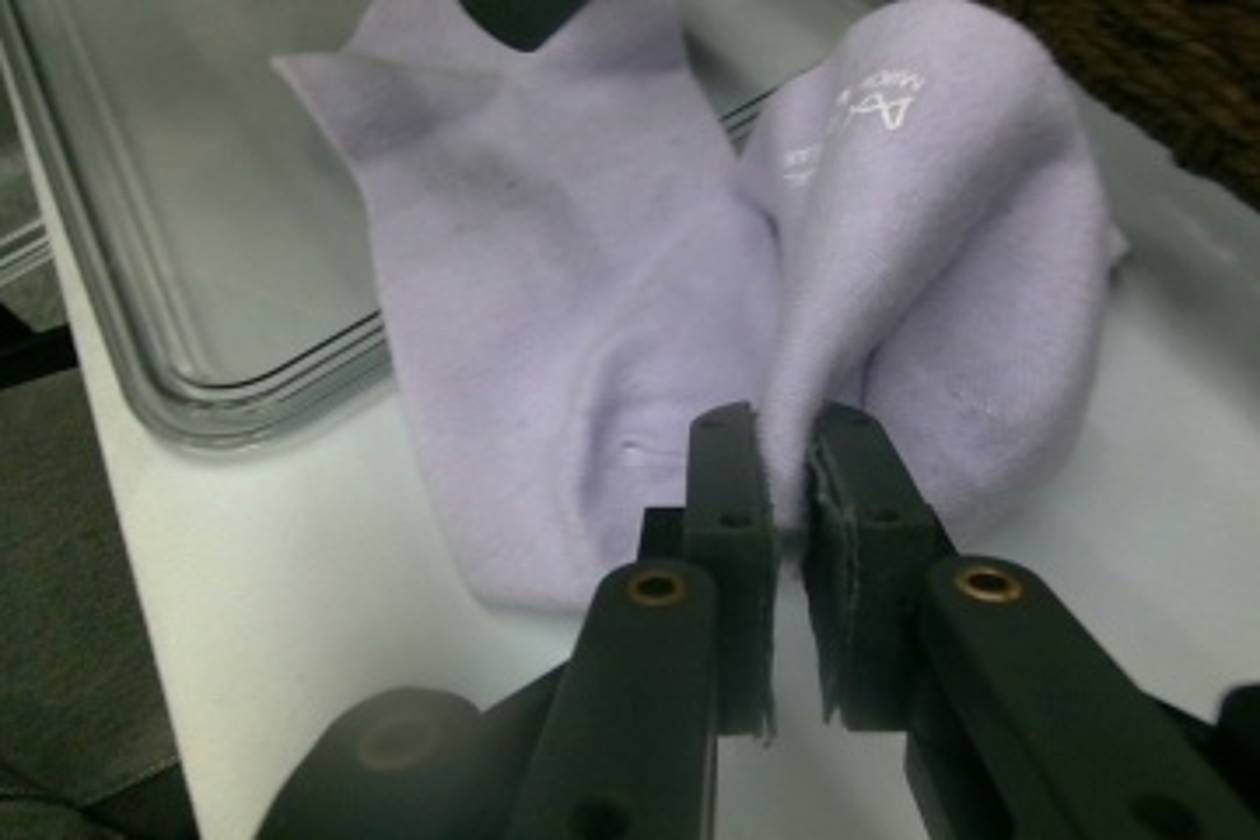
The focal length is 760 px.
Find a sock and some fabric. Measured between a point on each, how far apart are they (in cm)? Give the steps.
Sock: pixel (572, 243), depth ≈ 16.6 cm
Fabric: pixel (635, 281), depth ≈ 16.1 cm
Difference in the image plane ≈ 1.7 cm
Depth difference = 16.6 - 16.1 = 0.5 cm
Distance = √(difference in the image plane² + depth difference²) = √(1.7² + 0.5²) = 1.8 cm
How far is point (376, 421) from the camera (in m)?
0.15
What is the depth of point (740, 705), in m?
0.07
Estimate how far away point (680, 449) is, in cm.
14.1
